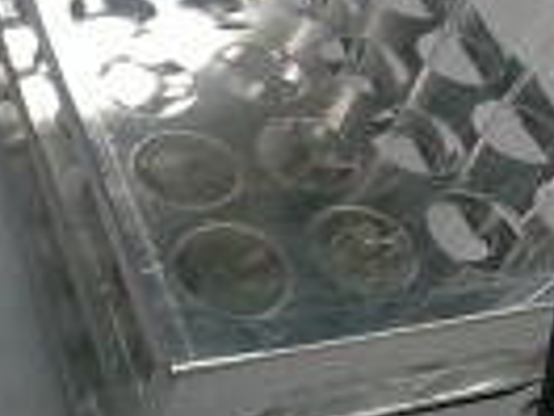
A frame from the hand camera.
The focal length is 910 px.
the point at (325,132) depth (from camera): 178 mm.
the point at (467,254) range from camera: 165 mm.
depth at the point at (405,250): 161 mm.
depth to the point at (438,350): 158 mm.
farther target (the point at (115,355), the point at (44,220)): The point at (44,220).
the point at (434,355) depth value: 158 mm.
